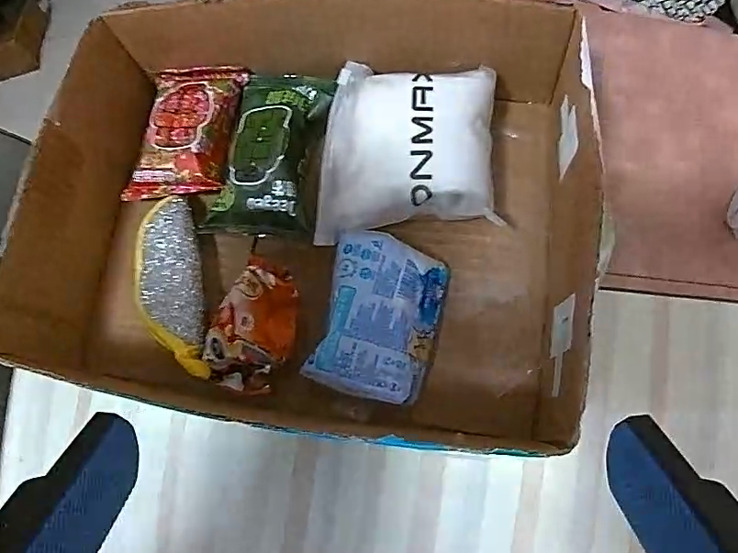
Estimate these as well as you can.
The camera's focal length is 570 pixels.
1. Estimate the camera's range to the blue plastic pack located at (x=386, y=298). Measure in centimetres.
Depth: 31.7 centimetres.
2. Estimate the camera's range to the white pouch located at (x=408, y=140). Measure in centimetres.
Depth: 32.4 centimetres.
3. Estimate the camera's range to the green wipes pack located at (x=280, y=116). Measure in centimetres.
Depth: 36.2 centimetres.
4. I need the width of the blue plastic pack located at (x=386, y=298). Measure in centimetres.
I'd put it at 6.5 centimetres.
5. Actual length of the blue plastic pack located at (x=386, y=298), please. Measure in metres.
I'd guess 0.092 metres.
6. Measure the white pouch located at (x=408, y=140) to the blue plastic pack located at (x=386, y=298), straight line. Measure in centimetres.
Around 9.1 centimetres.
